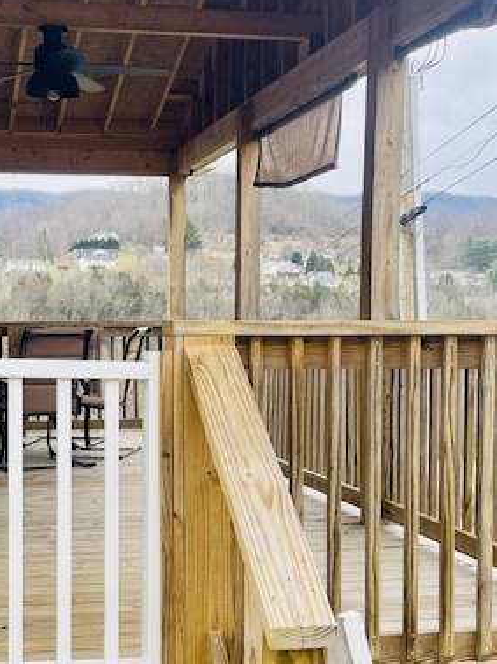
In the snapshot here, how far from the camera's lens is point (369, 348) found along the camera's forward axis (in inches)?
105

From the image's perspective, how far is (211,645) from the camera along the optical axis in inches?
96.7

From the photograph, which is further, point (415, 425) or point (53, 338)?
point (53, 338)

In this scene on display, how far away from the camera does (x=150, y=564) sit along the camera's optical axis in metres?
2.53

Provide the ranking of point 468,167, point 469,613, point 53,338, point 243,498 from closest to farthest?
point 243,498
point 469,613
point 53,338
point 468,167

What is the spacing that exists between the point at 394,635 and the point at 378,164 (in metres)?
3.08

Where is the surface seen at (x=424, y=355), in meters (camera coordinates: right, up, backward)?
(0.48, -0.07, -2.75)

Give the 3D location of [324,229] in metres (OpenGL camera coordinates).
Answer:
(1.24, 1.70, -16.52)

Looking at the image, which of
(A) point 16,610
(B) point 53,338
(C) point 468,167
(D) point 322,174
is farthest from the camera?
(C) point 468,167

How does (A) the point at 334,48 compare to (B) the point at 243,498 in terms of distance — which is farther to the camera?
(A) the point at 334,48

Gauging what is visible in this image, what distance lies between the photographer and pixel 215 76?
29.6ft

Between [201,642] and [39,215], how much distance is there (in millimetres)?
13413

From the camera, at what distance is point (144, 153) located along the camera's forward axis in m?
10.3

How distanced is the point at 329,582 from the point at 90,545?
5.93ft

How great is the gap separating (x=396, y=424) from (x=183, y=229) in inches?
230

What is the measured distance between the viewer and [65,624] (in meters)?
2.43

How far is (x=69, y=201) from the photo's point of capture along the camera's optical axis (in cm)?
1552

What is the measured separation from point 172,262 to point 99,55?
2243 millimetres

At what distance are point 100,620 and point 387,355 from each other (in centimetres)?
125

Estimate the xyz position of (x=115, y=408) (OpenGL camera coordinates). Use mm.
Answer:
(-351, -201, -2519)

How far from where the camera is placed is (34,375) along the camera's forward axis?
2.42 m

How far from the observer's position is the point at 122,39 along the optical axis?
893 centimetres

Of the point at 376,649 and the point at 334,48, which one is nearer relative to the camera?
the point at 376,649
